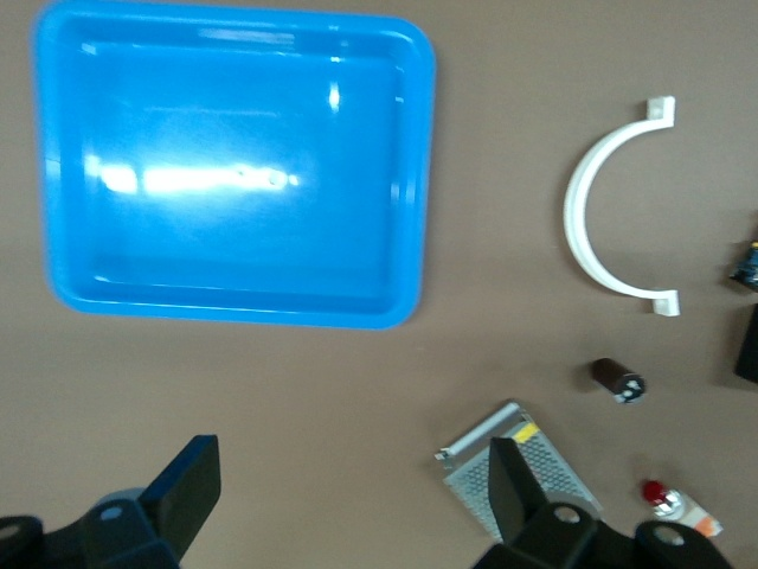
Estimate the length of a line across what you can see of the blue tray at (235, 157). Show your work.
Real size ≈ 33.6 cm
Edge pixels: (40, 153), (426, 175)
Size in the image = √((426 − 40)² + (175 − 153)²) = 387 px
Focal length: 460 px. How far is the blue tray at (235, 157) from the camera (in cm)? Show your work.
Depth = focal length × real size ÷ size in the image = 460 × 33.6 ÷ 387 = 39.9 cm
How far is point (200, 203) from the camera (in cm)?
42.7
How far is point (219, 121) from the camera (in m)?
0.415
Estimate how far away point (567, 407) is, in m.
0.466
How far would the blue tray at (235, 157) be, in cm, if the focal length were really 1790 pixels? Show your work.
Depth = focal length × real size ÷ size in the image = 1790 × 33.6 ÷ 387 = 155.4 cm
